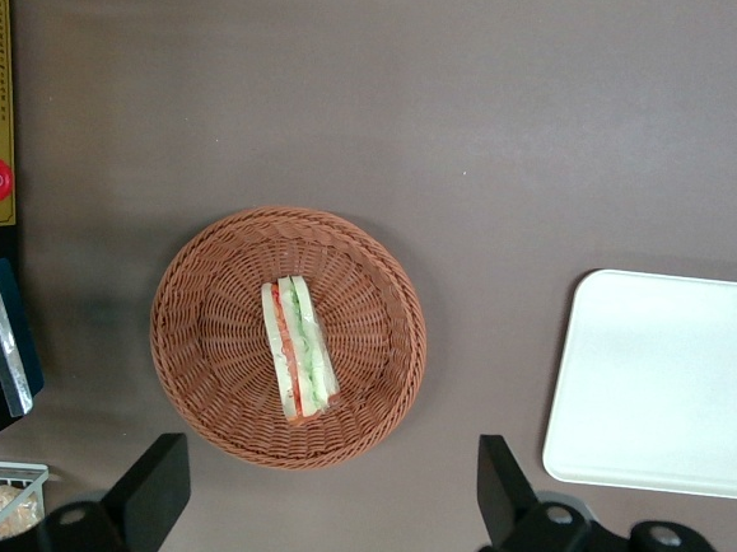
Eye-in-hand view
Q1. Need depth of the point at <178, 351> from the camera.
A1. 21.7 inches

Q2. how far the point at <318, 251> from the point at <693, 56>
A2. 17.0 inches

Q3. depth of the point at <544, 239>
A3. 21.2 inches

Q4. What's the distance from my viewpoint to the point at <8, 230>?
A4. 21.0 inches

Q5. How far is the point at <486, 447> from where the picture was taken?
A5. 5.4 inches

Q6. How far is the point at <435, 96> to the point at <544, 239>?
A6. 7.6 inches

